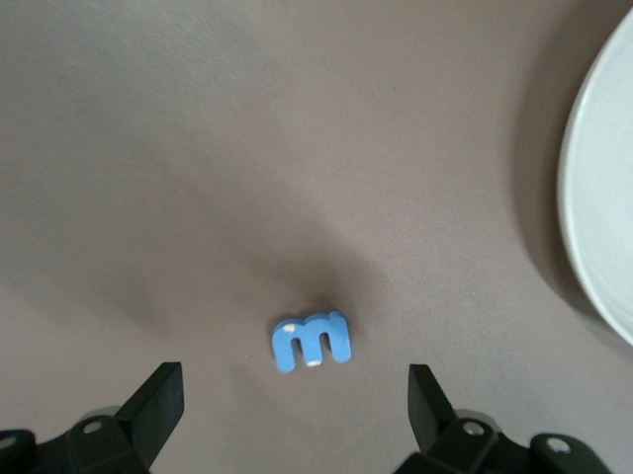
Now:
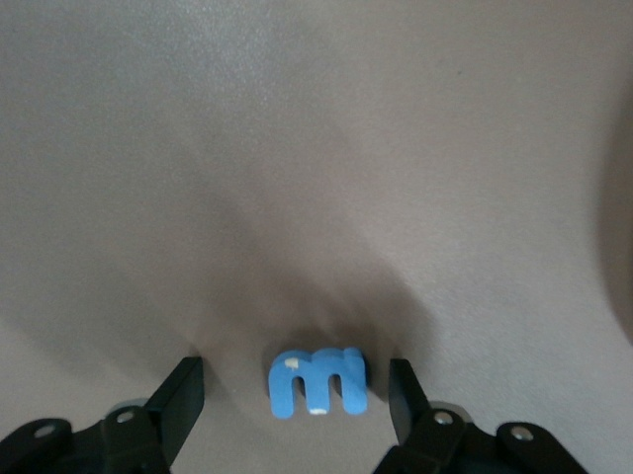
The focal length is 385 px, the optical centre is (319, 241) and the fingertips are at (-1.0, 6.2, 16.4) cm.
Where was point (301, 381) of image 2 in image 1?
[298, 341]
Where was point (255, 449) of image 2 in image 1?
[268, 401]
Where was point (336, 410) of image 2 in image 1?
[328, 361]
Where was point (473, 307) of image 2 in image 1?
[425, 269]
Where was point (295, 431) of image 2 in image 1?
[297, 381]
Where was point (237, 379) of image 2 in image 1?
[247, 346]
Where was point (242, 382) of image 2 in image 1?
[251, 348]
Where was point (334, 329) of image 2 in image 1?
[319, 298]
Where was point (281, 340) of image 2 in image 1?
[278, 311]
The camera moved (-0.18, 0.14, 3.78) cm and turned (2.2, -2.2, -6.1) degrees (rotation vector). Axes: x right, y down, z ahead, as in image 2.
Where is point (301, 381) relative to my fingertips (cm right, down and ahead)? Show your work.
In image 1: (298, 341)
Lens distortion: small
Corrected for the turn = (298, 341) rotated by (-2.2, 2.2, 6.1) degrees = (301, 355)
Disparity in y = 355 - 381 = -26 px
Pixels from centre = 355 - 241 = 114 px
Depth = (focal length * move down - pixels from centre * move ahead) / disparity = (385 * 0.14 - 114 * 3.78) / (-26) = (53.9 - 430.92) / (-26) = -377.02 / (-26) = 14.5 cm
Right of the camera = (x - centre x) * depth / focal length = (301 - 319) * 14.5 / 385 = -0.7 cm
Down from the camera = (y - centre y) * depth / focal length = (381 - 241) * 14.5 / 385 = 5.3 cm
From the fingertips = (right, down, depth) - fingertips = (-0.7, 5.3, 14.5) - (-1.0, 6.2, 16.4) = (0.3, -0.9, -1.9) cm
Would the fingertips close on that exact spot? maybe
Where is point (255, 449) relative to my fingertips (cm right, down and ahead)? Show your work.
In image 1: (268, 401)
Lens distortion: small
Corrected for the turn = (268, 401) rotated by (-2.2, 2.2, 6.1) degrees = (265, 412)
Disparity in y = 412 - 449 = -37 px
Pixels from centre = 412 - 241 = 171 px
Depth = (focal length * move down - pixels from centre * move ahead) / disparity = (385 * 0.14 - 171 * 3.78) / (-37) = (53.9 - 646.38) / (-37) = -592.48 / (-37) = 16.0 cm
Right of the camera ~ -2.7 cm
Down from the camera ~ 8.8 cm
From the fingertips = (right, down, depth) - fingertips = (-2.7, 8.8, 16.0) - (-1.0, 6.2, 16.4) = (-1.7, 2.6, -0.4) cm
Would the fingertips close on that exact spot? no
